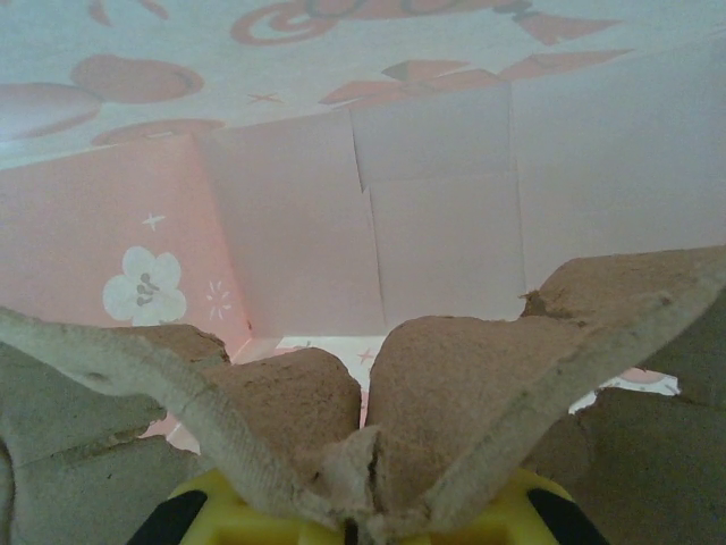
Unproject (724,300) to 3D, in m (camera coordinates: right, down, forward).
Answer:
(0.061, 0.004, 0.073)

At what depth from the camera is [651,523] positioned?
3.61 inches

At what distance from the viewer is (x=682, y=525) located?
8.8cm

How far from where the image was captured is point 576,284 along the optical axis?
0.085 m

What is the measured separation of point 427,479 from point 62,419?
80 mm

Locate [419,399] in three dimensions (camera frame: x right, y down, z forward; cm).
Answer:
(1.0, 2.0, 7.0)

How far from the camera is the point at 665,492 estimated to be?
0.295 ft

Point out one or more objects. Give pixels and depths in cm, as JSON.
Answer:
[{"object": "brown pulp carrier", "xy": [454, 393], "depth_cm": 6.6}]

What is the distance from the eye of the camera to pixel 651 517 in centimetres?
9.2

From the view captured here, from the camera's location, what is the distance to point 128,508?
10.2 cm

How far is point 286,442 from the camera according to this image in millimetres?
64

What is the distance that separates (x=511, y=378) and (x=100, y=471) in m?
0.093

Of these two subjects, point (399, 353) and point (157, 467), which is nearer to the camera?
point (399, 353)

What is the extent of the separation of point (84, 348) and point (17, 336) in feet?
0.045

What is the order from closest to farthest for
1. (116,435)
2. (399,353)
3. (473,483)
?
(473,483), (399,353), (116,435)

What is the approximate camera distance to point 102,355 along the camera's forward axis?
71 mm

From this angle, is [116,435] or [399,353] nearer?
[399,353]
